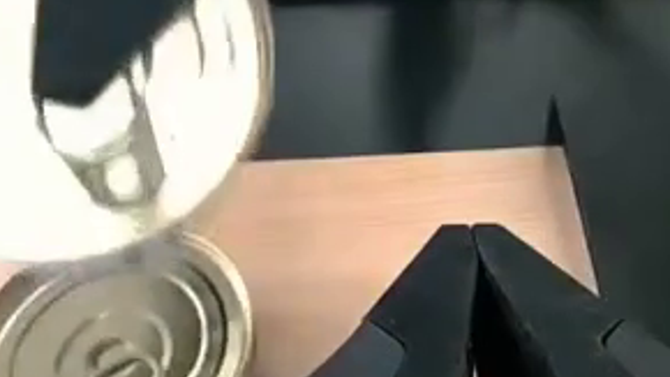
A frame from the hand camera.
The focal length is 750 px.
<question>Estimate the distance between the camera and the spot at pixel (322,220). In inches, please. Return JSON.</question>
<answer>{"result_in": 11.9}</answer>
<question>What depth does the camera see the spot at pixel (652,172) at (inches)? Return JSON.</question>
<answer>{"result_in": 19.1}</answer>
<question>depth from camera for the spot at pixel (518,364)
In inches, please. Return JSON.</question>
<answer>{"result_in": 3.0}</answer>
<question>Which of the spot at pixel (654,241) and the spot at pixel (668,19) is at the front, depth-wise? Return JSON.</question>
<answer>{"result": "spot at pixel (654,241)"}</answer>
